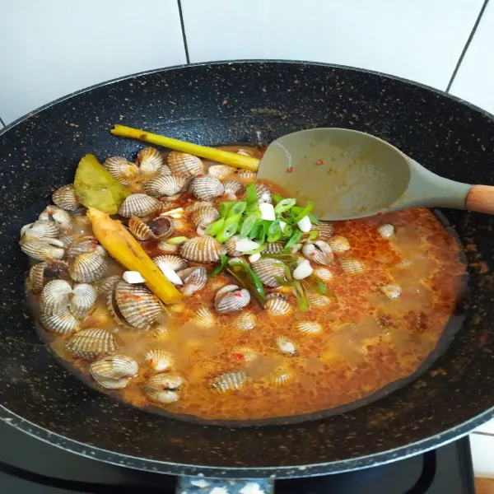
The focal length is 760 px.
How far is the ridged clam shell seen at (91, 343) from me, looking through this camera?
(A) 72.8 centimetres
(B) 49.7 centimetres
B
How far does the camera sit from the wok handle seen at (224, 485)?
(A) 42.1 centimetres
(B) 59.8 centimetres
A
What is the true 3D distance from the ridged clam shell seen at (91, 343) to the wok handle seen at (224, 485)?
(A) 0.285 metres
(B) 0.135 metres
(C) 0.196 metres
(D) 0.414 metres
B
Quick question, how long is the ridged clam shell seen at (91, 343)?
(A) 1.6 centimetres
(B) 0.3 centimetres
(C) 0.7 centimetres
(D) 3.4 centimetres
D
